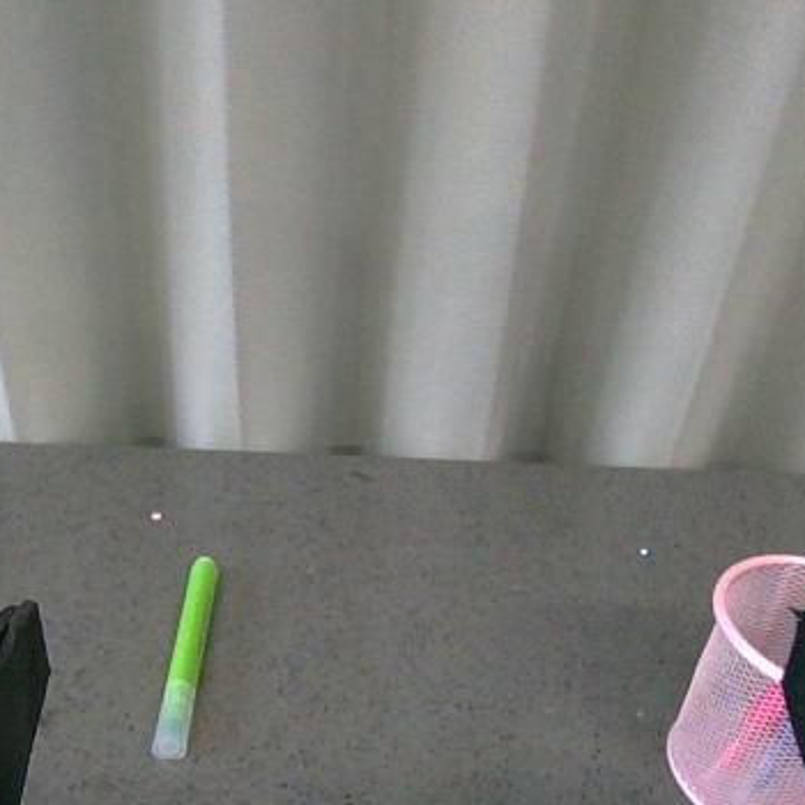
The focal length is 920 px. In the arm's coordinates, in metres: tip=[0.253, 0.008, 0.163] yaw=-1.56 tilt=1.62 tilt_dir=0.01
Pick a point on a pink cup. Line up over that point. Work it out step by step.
Pink cup: pixel (757, 716)
Going straight down, the gripper lands: below the image
Gap right in the image: about 0.176 m
Gap up in the image: about 0.201 m
Image right, in the arm's axes = (cos(yaw), sin(yaw)) = (cos(-1.56), sin(-1.56)) = (0.011, -1.000)
Image up, in the arm's axes = (-sin(yaw), cos(yaw)) = (1.000, 0.011)
Move = gap right * image right + gap up * image up = 0.176 * (0.011, -1.000) + 0.201 * (1.000, 0.011) = (0.203, -0.174) m
Goal = tip + move = (0.253, 0.008) + (0.203, -0.174) = (0.456, -0.166) m
Length of the move = sqrt(0.203^2 + (-0.174)^2) = 0.267 m
Already lined up (within 0.02 m)? 0.267 >= 0.02, so no
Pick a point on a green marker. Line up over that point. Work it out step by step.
Green marker: pixel (187, 656)
Going straight down, the gripper lands: below the image
Gap right in the image: about -0.069 m
Gap up in the image: about 0.288 m
Image right, in the arm's axes = (cos(yaw), sin(yaw)) = (cos(-1.56), sin(-1.56)) = (0.011, -1.000)
Image up, in the arm's axes = (-sin(yaw), cos(yaw)) = (1.000, 0.011)
Move = gap right * image right + gap up * image up = -0.069 * (0.011, -1.000) + 0.288 * (1.000, 0.011) = (0.287, 0.072) m
Goal = tip + move = (0.253, 0.008) + (0.287, 0.072) = (0.540, 0.080) m
Length of the move = sqrt(0.287^2 + 0.072^2) = 0.296 m
Already lined up (within 0.02 m)? 0.296 >= 0.02, so no
